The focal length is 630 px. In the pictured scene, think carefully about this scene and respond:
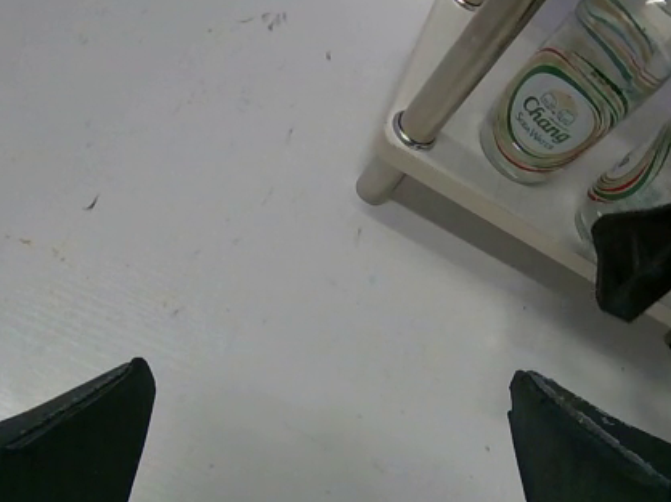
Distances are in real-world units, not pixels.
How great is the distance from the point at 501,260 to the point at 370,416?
166 mm

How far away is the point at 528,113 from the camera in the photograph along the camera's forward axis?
0.37 m

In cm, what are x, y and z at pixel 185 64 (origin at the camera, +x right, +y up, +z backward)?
(-10.0, 12.4, -43.6)

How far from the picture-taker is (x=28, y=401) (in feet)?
0.99

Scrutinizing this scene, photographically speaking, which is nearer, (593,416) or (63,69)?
(593,416)

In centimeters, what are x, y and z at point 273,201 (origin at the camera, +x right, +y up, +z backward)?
(-3.9, 3.1, -40.9)

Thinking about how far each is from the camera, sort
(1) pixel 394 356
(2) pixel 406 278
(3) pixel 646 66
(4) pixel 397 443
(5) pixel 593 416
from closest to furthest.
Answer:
(5) pixel 593 416, (3) pixel 646 66, (4) pixel 397 443, (1) pixel 394 356, (2) pixel 406 278

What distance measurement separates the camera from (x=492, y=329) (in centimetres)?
42.5

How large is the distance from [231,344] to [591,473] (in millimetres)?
277

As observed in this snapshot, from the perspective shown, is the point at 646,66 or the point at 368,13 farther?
the point at 368,13

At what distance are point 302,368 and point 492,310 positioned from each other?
14.9 centimetres

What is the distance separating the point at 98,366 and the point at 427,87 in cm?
23.3

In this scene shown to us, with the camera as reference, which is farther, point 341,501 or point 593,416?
point 341,501

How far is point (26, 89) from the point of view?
1.258 feet

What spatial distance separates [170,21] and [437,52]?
184 mm

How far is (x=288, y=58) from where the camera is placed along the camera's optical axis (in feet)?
1.55

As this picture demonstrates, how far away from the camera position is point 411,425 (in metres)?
0.37

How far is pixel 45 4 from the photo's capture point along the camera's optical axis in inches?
16.44

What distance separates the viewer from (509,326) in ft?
1.41

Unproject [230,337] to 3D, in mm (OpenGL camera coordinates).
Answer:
(-59, -49, -354)

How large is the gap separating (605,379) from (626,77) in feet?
0.72

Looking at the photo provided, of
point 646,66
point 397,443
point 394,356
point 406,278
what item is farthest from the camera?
point 406,278

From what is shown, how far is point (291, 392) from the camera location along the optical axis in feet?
1.15
